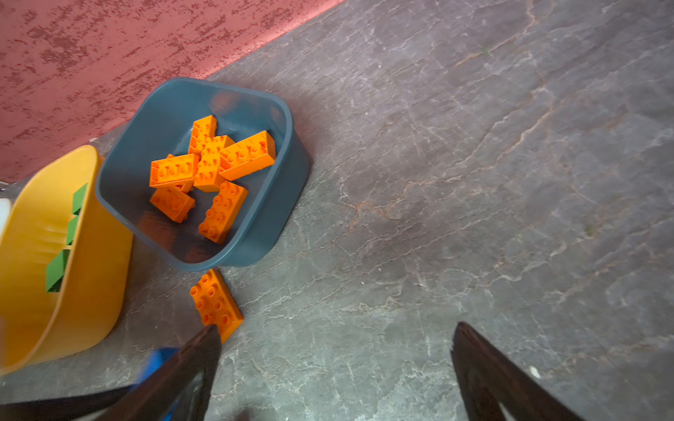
### Which is nearer to bumping into the top border of the picture: the orange lego at x=214, y=301 or the green brick at x=76, y=196?
the green brick

### In a Ken Burns effect going from the orange lego at x=214, y=301 to the green brick at x=76, y=196, does the view drift right or left?
left

### In photo terms, if a rope tied to the orange lego at x=214, y=301 is pulled leftwards, does the orange lego at x=214, y=301 move away from the centre or toward the centre?
away from the centre

### Which side of the green brick at x=76, y=196 would you tap to send it toward the middle of the picture, right or left?
left

